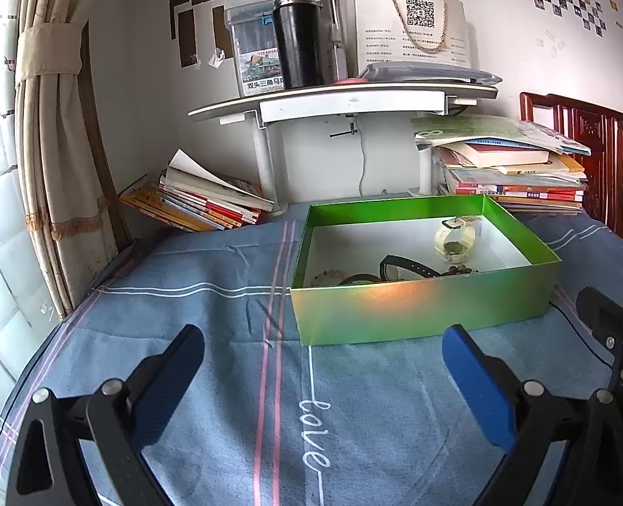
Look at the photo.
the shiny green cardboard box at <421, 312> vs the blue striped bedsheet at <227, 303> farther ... blue striped bedsheet
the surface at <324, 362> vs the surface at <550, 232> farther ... surface at <550, 232>
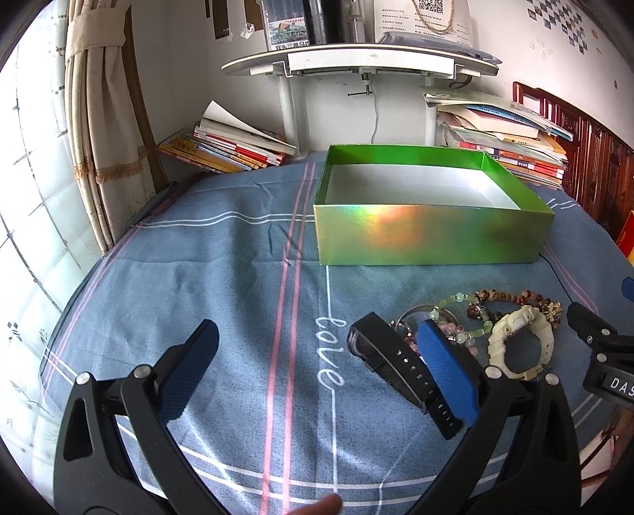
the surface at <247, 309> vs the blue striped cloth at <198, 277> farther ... blue striped cloth at <198, 277>
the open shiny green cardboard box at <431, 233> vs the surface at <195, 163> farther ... surface at <195, 163>
